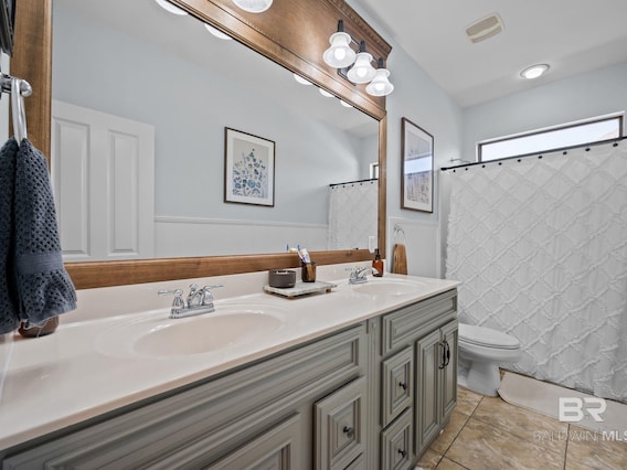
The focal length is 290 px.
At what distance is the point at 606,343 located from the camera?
75.8 inches

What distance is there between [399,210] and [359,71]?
38.3 inches

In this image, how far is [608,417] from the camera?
68.2 inches

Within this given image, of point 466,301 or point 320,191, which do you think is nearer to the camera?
point 320,191

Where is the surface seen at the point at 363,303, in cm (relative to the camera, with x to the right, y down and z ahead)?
(19, 27, 112)

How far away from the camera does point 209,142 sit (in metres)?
1.13

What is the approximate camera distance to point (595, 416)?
1748 mm

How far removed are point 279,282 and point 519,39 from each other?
2.45 m

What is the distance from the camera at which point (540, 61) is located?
2345 millimetres

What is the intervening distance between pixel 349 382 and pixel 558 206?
2165 mm

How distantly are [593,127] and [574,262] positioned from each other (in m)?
1.37

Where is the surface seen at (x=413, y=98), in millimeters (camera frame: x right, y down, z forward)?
(804, -1099, 2348)

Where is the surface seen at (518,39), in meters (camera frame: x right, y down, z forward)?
(1.48, -1.41, 2.10)

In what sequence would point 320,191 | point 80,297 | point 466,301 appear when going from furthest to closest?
point 466,301 > point 320,191 > point 80,297

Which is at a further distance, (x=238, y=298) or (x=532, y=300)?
(x=532, y=300)

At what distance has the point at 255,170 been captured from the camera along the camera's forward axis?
4.20ft

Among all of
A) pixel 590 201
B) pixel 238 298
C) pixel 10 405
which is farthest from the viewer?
pixel 590 201

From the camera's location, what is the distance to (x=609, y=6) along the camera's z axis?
5.90 feet

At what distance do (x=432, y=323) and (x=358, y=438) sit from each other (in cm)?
68

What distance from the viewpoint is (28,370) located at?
56 cm

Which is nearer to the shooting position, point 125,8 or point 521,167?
point 125,8

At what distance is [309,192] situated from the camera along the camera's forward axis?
4.99ft

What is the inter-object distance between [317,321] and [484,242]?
7.00 feet
